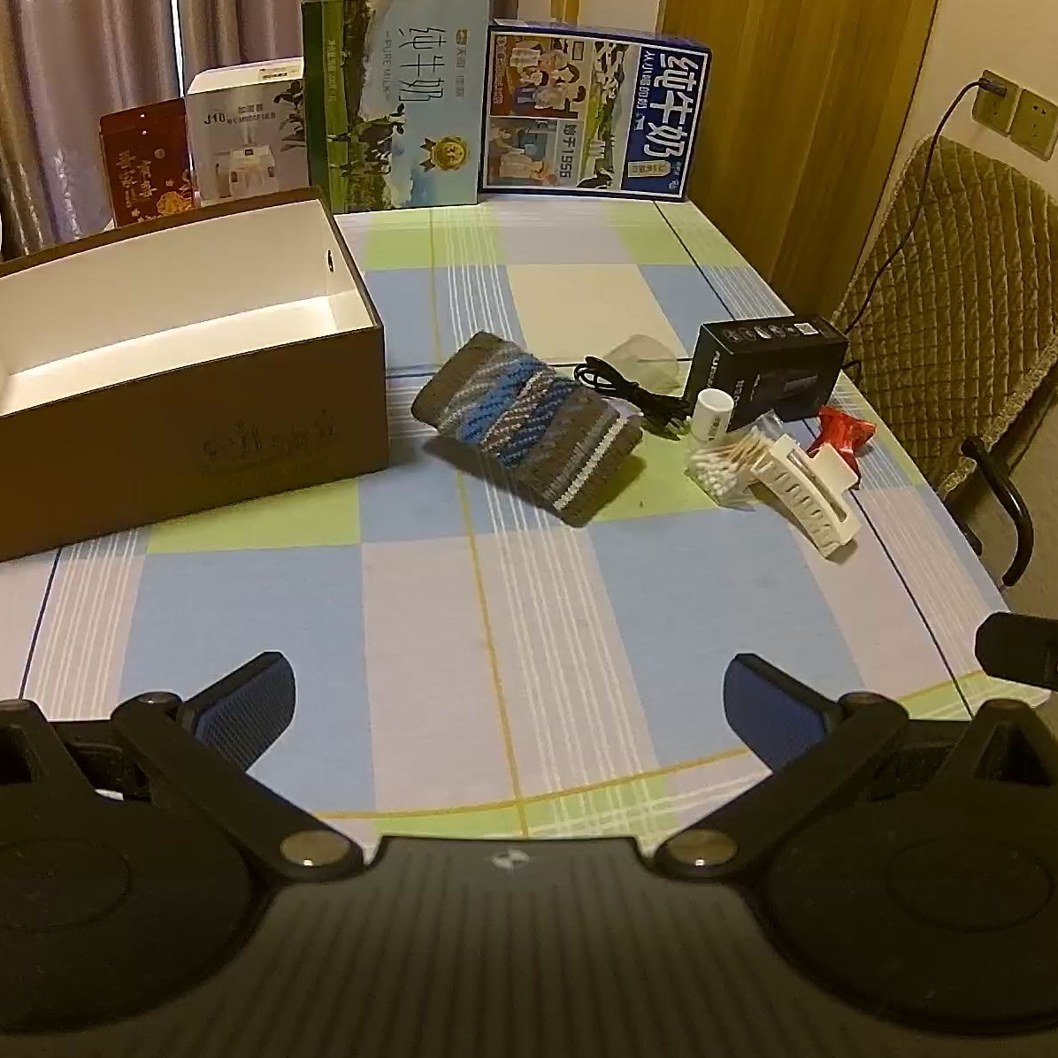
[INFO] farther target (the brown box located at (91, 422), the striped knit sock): The striped knit sock
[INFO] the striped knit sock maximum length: 13.5 cm
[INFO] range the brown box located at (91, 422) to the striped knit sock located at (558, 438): 29.1 cm
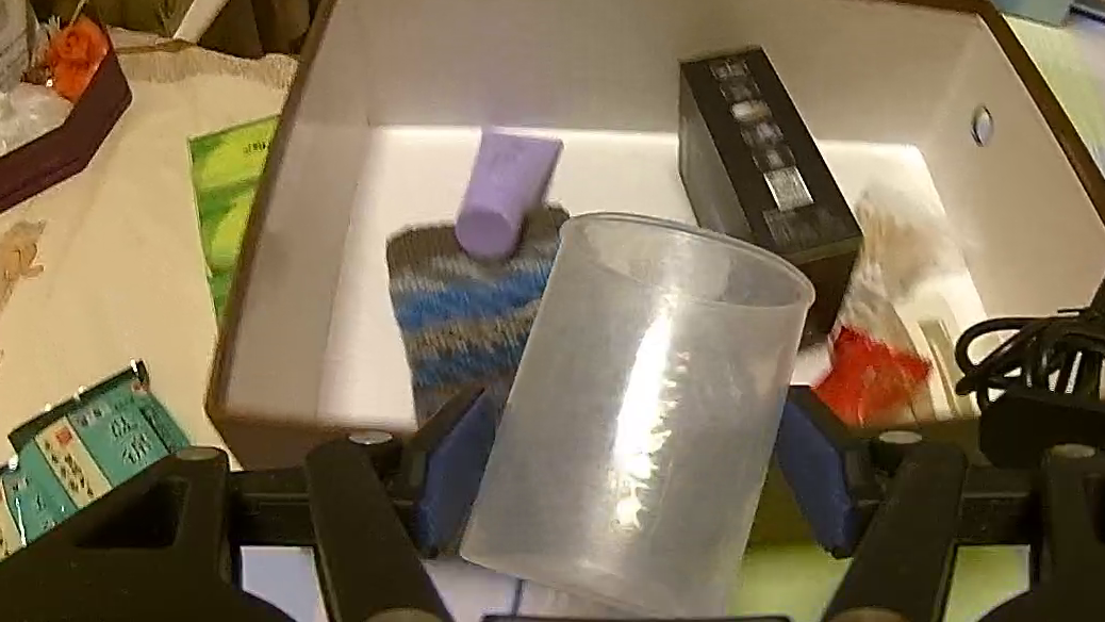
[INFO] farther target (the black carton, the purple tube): The purple tube
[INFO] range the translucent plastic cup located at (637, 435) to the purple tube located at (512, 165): 26.4 cm
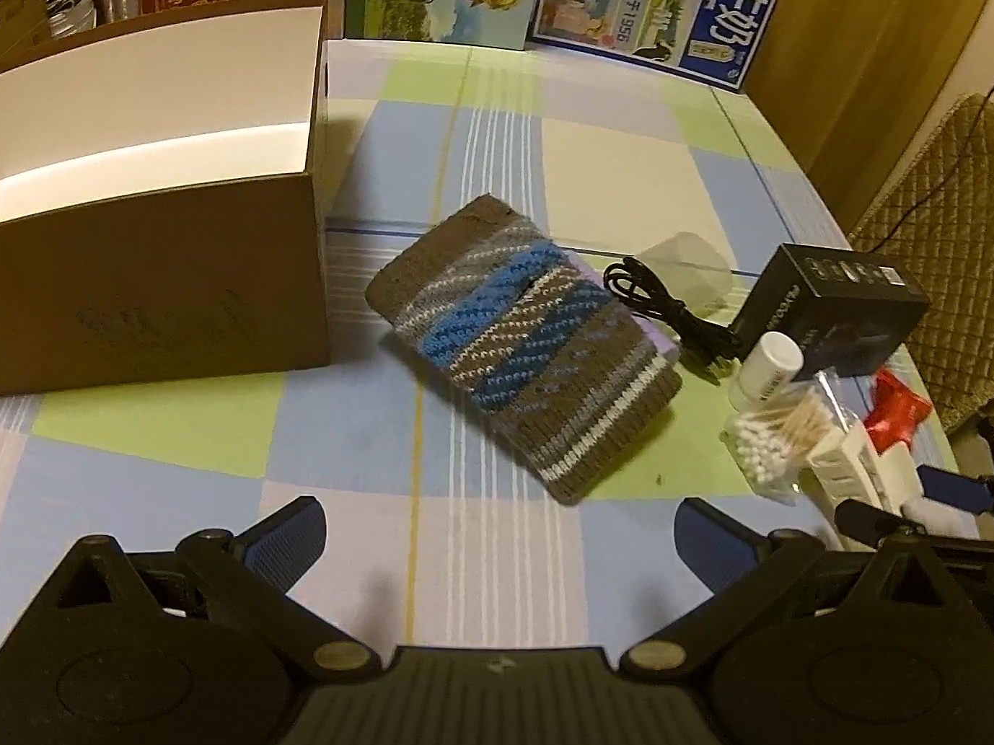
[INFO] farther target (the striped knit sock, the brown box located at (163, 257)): The striped knit sock
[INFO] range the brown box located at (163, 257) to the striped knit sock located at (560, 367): 17.4 cm
